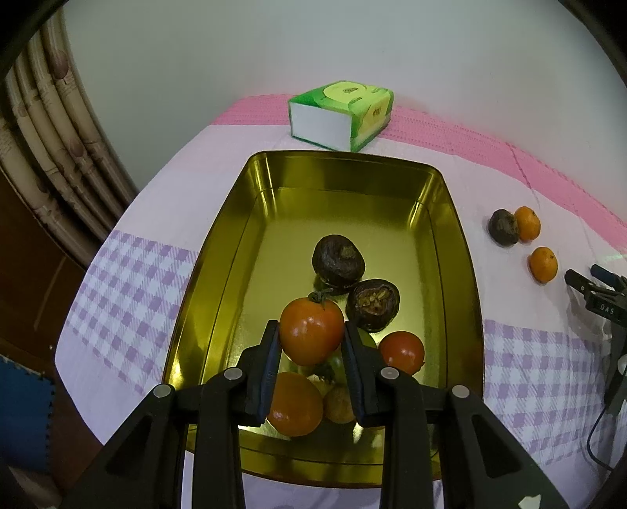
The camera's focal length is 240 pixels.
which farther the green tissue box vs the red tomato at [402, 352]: The green tissue box.
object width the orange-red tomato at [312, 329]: 1.2 in.
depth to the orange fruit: 4.4 in.
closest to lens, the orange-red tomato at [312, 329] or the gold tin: The orange-red tomato.
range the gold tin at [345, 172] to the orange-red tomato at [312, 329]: 6.3 in.
